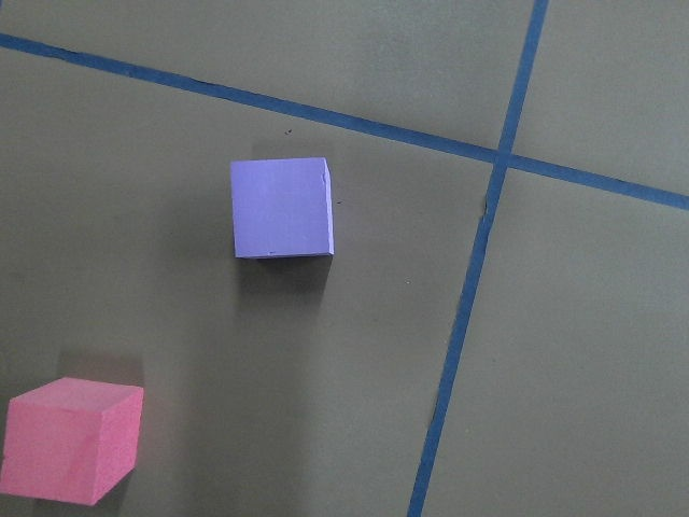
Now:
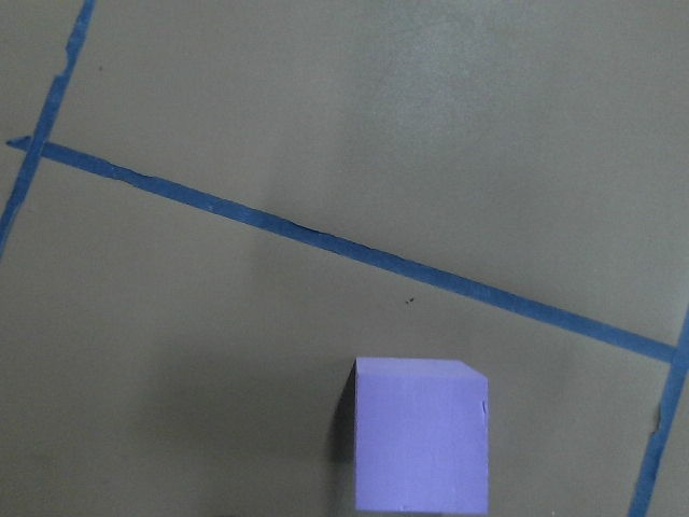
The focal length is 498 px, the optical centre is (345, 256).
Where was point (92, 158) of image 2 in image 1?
[30, 42]
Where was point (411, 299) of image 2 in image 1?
[290, 131]
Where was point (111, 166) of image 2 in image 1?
[46, 47]
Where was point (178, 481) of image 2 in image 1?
[122, 285]
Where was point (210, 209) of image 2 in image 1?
[127, 74]
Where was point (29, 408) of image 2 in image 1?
[3, 240]
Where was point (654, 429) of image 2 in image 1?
[483, 214]
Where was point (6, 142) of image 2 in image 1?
out of view
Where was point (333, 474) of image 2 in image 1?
[240, 269]
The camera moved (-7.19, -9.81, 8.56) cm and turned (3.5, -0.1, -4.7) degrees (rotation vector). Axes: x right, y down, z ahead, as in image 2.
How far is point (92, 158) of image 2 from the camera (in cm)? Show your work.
Same point in image 1: (30, 42)
Lens distortion: small
With the camera's turn undone = (30, 42) rotated by (-3.5, 0.1, 4.7) degrees = (56, 53)
Parallax in y = 53 - 158 = -105 px
Pixels from centre = 53 - 256 = -203 px
Depth = (focal length * move down - pixels from centre * move ahead) / parallax = (498 * (-9.81) - (-203) * 8.56) / (-105) = (-4885.38 - (-1737.68)) / (-105) = -3147.7 / (-105) = 30.0 cm
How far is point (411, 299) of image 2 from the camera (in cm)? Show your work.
Same point in image 1: (290, 131)
Lens distortion: small
With the camera's turn undone = (290, 131) rotated by (-3.5, 0.1, 4.7) degrees = (301, 159)
Parallax in y = 159 - 299 = -140 px
Pixels from centre = 159 - 256 = -97 px
Depth = (focal length * move down - pixels from centre * move ahead) / parallax = (498 * (-9.81) - (-97) * 8.56) / (-140) = (-4885.38 - (-830.32)) / (-140) = -4055.06 / (-140) = 29.0 cm
